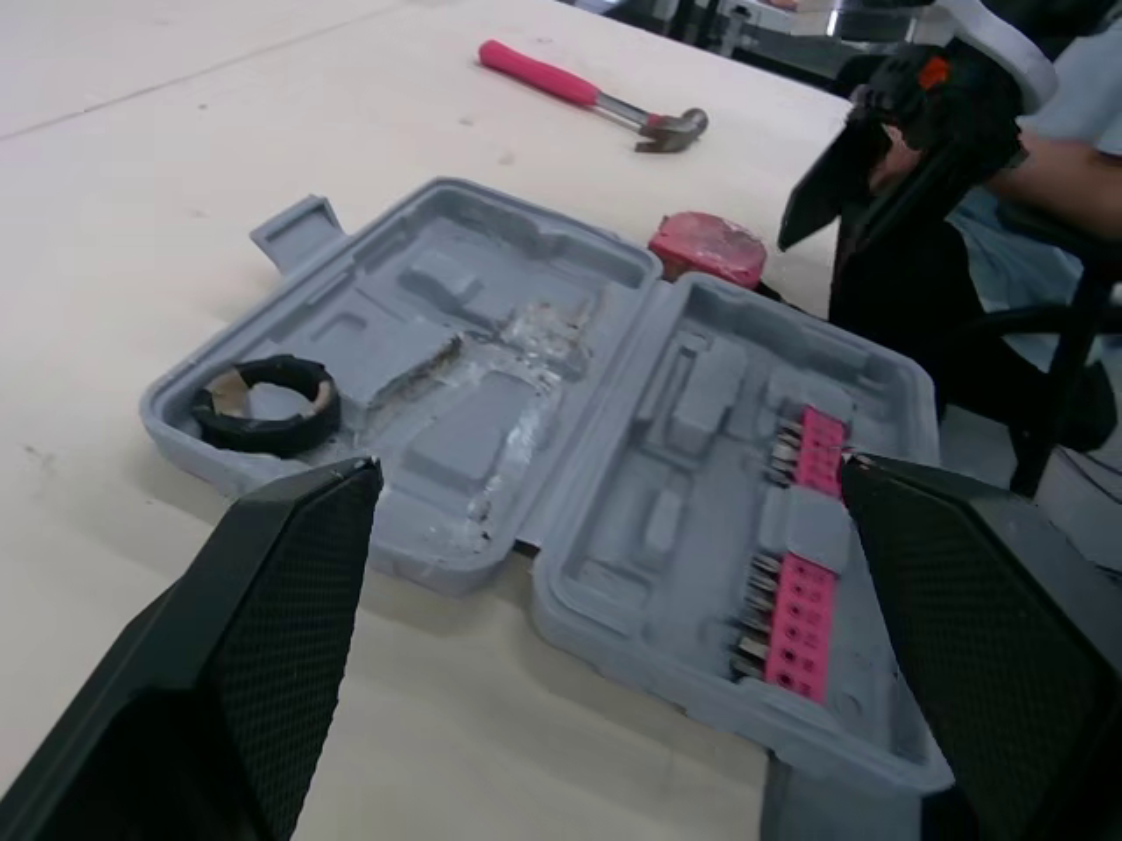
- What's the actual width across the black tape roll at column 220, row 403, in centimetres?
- 4.4 centimetres, roughly.
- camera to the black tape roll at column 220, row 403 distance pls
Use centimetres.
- 21.7 centimetres, roughly.
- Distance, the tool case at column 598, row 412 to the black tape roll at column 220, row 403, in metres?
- I'd say 0.125 metres.
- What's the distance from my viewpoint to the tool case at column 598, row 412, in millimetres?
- It's 245 millimetres away.
